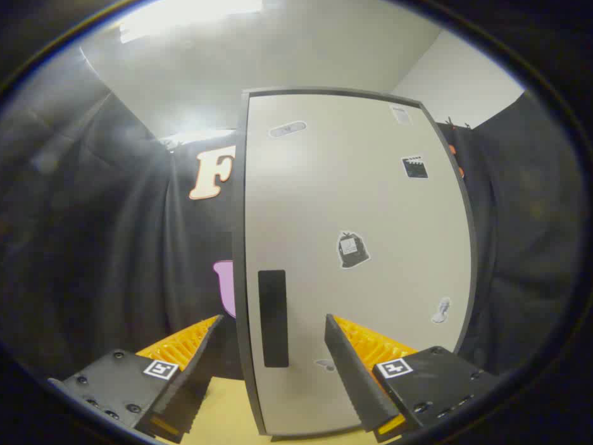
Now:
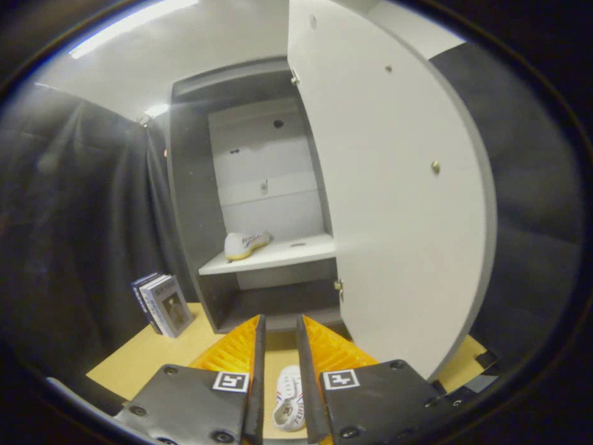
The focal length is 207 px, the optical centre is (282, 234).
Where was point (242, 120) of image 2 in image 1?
hidden
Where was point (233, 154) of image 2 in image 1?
hidden
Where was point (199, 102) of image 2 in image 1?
hidden
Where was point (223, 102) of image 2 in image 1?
hidden
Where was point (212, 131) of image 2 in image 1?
hidden
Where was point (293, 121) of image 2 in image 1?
hidden
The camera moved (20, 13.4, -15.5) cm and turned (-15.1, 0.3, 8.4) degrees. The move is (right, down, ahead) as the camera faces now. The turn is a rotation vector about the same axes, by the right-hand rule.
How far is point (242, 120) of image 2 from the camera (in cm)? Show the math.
Match in image 1: hidden, so can't triangulate
Depth by eye ≈ 66.5 cm
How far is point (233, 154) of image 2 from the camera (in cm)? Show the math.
Match in image 1: hidden, so can't triangulate
Depth by eye ≈ 69.8 cm
